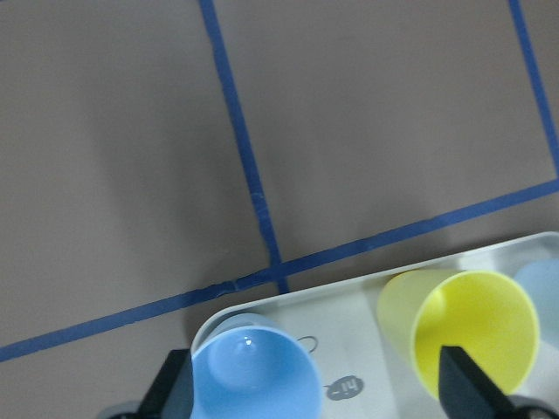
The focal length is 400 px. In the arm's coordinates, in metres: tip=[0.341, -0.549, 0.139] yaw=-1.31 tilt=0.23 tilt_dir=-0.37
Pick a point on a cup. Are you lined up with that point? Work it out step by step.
Cup: at (480, 312)
Where the gripper would land: (276, 305)
Offset right in the picture: about 0.126 m
Offset up in the picture: about -0.002 m
Picture right, in the arm's axes = (cos(yaw), sin(yaw)) = (cos(-1.31), sin(-1.31)) = (0.258, -0.966)
Picture up, in the arm's axes = (-sin(yaw), cos(yaw)) = (0.966, 0.258)
Move = offset right * picture right + offset up * picture up = 0.126 * (0.258, -0.966) + (-0.002) * (0.966, 0.258) = (0.031, -0.122) m
Target = tip + move = (0.341, -0.549) + (0.031, -0.122) = (0.372, -0.671) m
Distance to move = sqrt(0.031^2 + (-0.122)^2) = 0.126 m
Lined up (within 0.02 m)? 0.126 >= 0.02, so no
